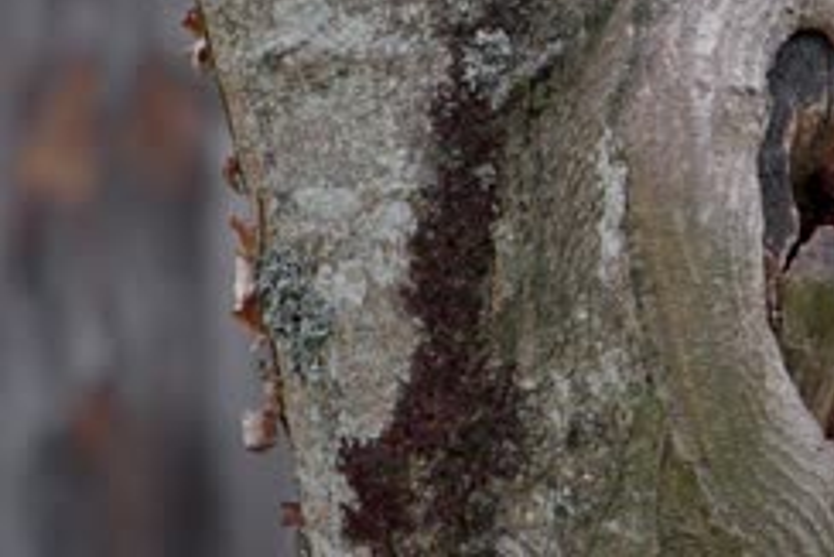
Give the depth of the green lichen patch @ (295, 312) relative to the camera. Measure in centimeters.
113.8 centimetres, roughly.
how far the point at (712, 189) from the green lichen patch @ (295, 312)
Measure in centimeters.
Estimated: 13.6 centimetres.
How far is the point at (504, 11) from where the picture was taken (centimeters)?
Depth: 111.7 centimetres.
